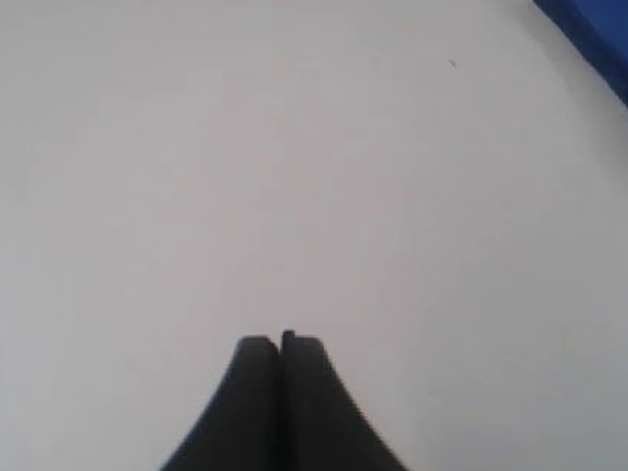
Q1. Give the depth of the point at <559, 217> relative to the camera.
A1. 32.0 cm.

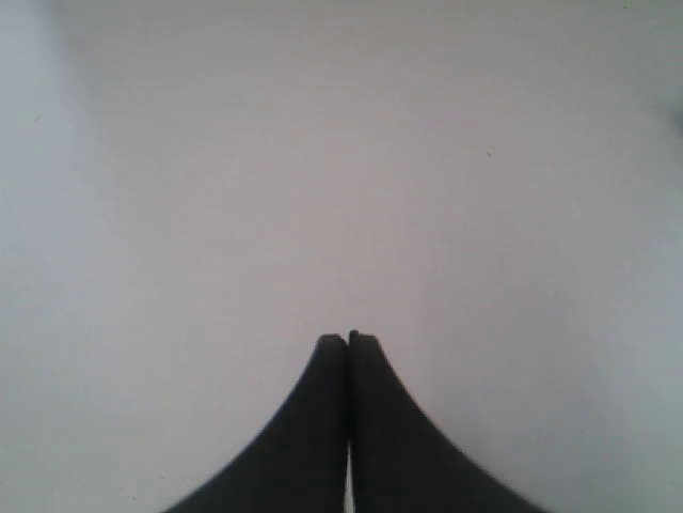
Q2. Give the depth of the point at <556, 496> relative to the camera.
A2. 21.5 cm.

